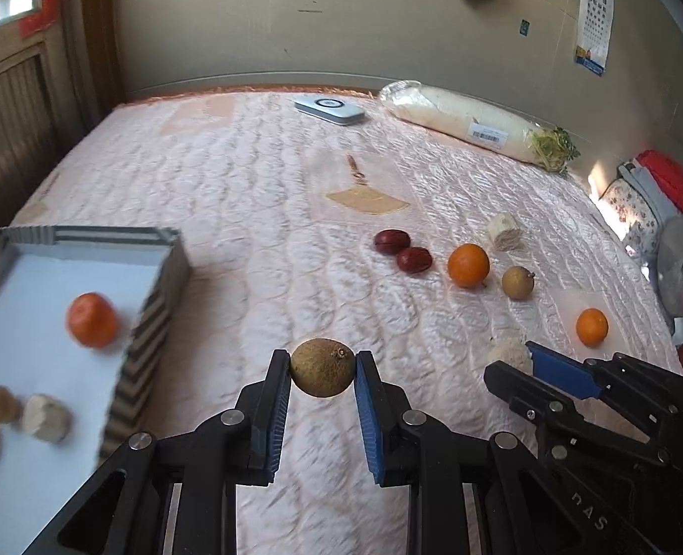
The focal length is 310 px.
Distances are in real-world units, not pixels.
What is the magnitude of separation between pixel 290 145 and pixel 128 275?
0.226 metres

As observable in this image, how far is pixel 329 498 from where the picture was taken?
0.397 ft

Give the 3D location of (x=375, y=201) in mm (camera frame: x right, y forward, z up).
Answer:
(32, 275, 70)

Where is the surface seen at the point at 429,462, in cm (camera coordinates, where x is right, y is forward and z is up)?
(2.2, 6.2, -4.4)

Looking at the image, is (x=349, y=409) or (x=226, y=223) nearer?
(x=349, y=409)

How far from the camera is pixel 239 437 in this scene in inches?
2.81

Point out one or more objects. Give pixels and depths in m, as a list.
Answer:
- brown fruit (323, 367): 0.109 m
- tray (165, 272): 0.154 m
- bed (250, 201): 0.251 m

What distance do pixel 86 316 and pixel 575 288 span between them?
15.60 inches

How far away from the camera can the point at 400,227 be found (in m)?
0.256

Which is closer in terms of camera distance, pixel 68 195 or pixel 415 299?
pixel 415 299

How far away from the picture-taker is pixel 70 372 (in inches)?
5.11

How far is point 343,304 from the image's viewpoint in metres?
0.197

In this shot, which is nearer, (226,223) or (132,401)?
(132,401)

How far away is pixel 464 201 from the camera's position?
0.299 meters

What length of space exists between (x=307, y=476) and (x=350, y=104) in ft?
1.457

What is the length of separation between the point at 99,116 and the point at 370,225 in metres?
0.693

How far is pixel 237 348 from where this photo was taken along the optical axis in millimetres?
166

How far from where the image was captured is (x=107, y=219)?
0.220 m
